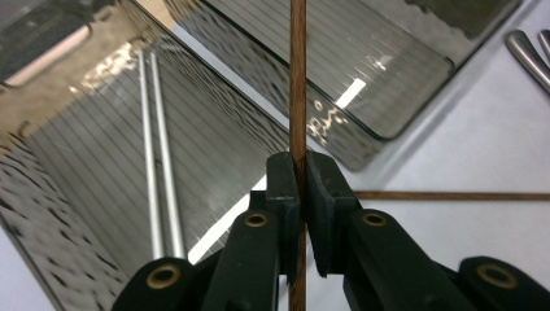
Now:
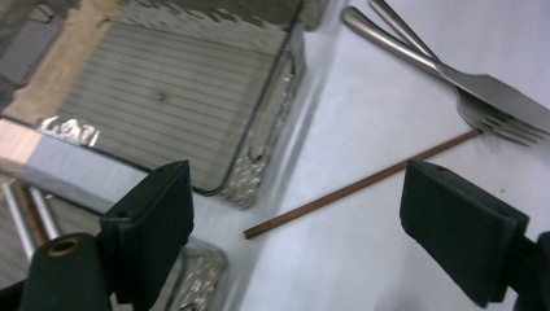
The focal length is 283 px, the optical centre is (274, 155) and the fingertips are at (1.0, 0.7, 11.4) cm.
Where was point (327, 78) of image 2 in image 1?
[470, 88]
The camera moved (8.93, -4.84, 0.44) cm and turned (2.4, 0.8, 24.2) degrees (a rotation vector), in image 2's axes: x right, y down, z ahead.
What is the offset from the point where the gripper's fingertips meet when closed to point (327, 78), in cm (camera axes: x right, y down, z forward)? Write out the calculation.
Match in image 1: (470, 88)
Lens distortion: small
Without the rotation = (470, 88) rotated by (-2.4, -0.8, -24.2) degrees = (420, 29)
Disparity in x = 420 - 327 = 93 px
Pixels from centre = 420 - 274 = 146 px
Depth = (focal length × move right - pixels from centre × move ahead) / disparity = (283 × 8.93 - 146 × 0.44) / 93 = (2527.19 - 64.24) / 93 = 2462.95 / 93 = 26.5 cm
Right of the camera = (x - centre x) × depth / focal length = (327 - 274) × 26.5 / 283 = 5.0 cm
Down from the camera = (y - centre y) × depth / focal length = (78 - 155) × 26.5 / 283 = -7.2 cm
Offset = (right, down, depth) - fingertips = (5.0, -7.2, 26.5) - (1.0, 0.7, 11.4) = (4.0, -7.9, 15.1) cm
Would closing now pinch that exact spot? no
